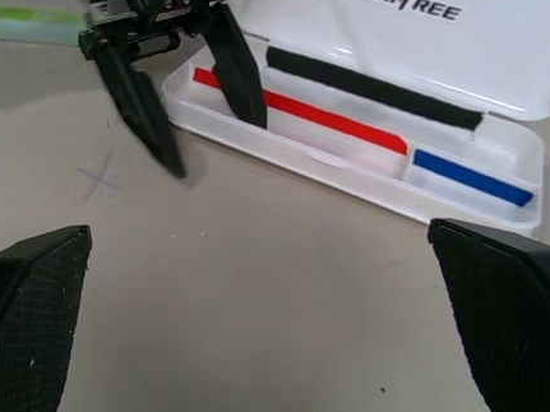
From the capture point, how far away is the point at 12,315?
2.52 inches

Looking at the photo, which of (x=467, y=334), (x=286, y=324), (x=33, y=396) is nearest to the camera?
(x=33, y=396)

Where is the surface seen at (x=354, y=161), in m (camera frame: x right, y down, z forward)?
(0.043, -0.024, 0.284)

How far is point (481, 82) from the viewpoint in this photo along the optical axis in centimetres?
29.9

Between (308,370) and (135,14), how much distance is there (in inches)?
6.95

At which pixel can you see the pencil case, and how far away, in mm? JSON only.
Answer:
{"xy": [421, 31], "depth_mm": 295}

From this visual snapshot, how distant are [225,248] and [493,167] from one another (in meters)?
0.163

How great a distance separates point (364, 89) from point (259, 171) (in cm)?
9.8

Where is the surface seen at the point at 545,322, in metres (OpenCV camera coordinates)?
(0.036, 0.016, 0.072)

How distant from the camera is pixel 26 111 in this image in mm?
272

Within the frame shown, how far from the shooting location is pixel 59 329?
0.081 metres

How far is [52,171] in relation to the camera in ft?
0.803

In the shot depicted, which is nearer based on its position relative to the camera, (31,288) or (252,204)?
(31,288)

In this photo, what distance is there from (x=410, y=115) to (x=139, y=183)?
168mm

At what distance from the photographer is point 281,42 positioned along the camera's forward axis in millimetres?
325

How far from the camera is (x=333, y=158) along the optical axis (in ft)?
0.839

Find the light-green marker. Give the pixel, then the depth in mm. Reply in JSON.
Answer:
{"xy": [26, 22], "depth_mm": 313}

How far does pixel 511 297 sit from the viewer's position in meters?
0.079

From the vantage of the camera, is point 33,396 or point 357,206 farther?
point 357,206
